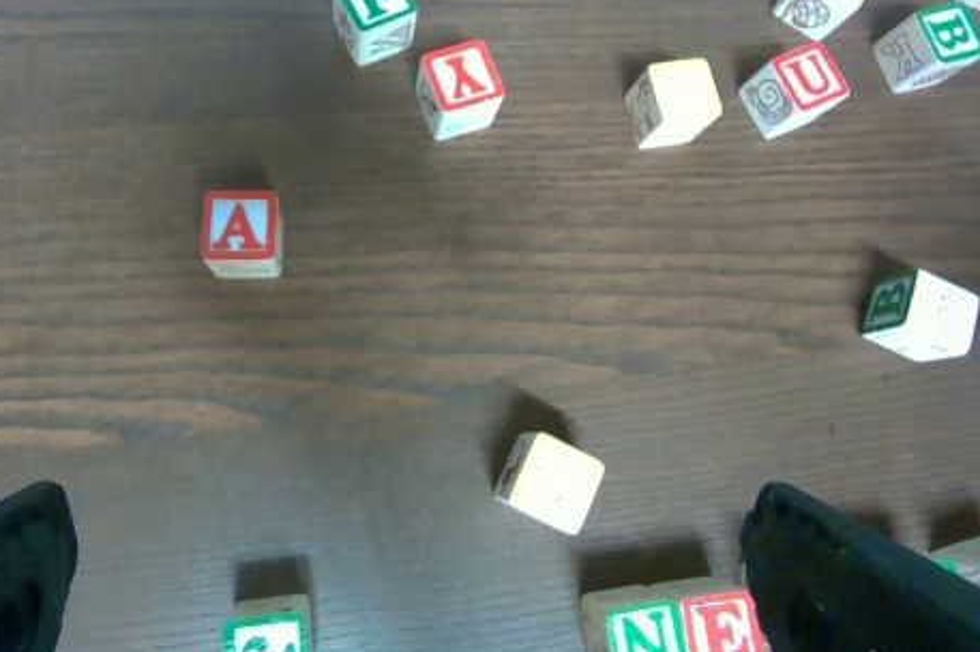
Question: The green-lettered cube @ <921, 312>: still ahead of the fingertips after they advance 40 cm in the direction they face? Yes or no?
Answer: no

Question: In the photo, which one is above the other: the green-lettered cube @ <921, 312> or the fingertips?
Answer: the green-lettered cube @ <921, 312>

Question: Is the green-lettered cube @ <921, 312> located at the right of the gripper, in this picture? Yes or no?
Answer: yes

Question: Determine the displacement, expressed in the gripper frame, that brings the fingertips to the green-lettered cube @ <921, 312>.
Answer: 22.8 cm to the right / 7.5 cm down / 19.5 cm forward

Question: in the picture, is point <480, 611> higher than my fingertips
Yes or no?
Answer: no

